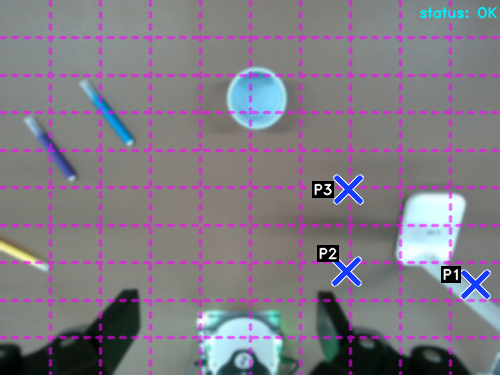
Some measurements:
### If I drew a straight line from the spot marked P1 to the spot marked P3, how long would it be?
16.0 inches.

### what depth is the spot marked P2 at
26.8 inches.

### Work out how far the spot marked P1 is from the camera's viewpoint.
27.6 inches.

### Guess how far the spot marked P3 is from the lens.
24.2 inches.

